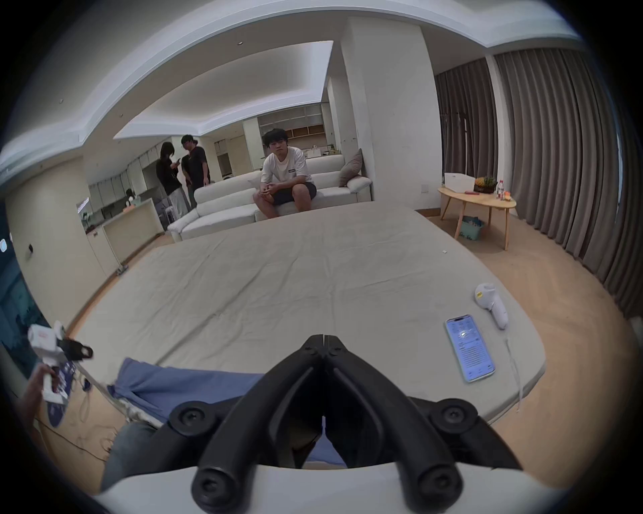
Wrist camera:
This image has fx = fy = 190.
**Question:** From the camera's point of view, how much farther is the spot at column 445, row 221 than the spot at column 373, row 306?
A. 1.41 meters B. 3.06 meters
**Answer:** A

**Question:** From the camera's point of view, how much farther is the spot at column 201, row 208 than the spot at column 284, row 166?
A. 0.39 meters B. 0.76 meters C. 0.20 meters D. 1.47 meters
**Answer:** B

**Question:** From the camera's point of view, how much farther is the spot at column 248, row 123 than the spot at column 444, row 302?
A. 8.87 meters B. 4.28 meters C. 18.39 meters
**Answer:** B

**Question:** Depth estimate for the spot at column 299, row 252, please.
A. 0.73 meters B. 2.16 meters C. 1.04 meters D. 1.50 meters
**Answer:** A

